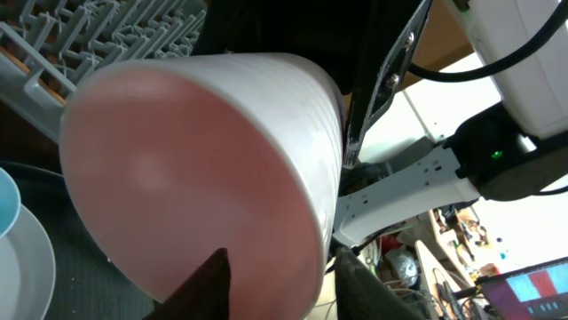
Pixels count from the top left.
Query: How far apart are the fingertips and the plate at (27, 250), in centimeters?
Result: 30.1
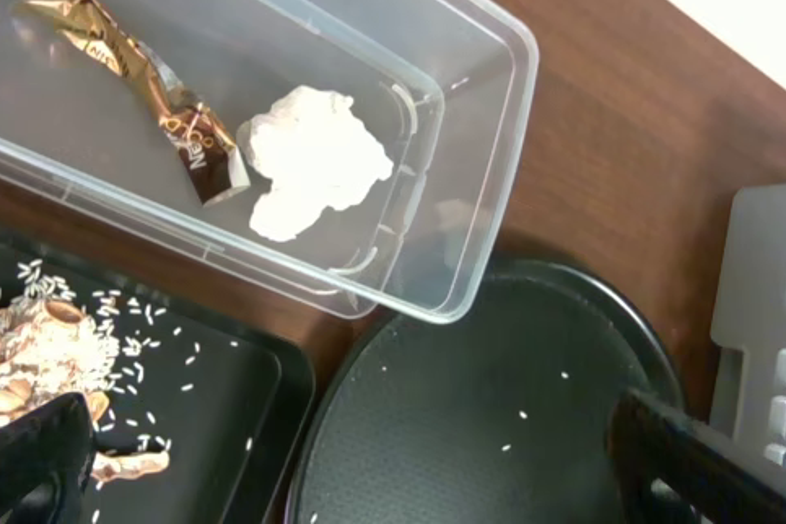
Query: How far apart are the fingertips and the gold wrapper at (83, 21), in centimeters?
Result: 28.2
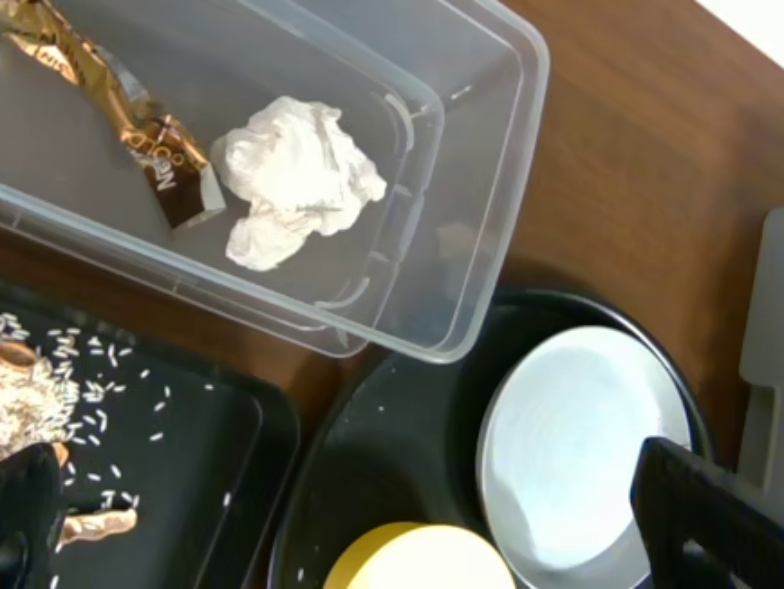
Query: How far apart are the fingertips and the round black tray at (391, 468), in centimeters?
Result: 28.8
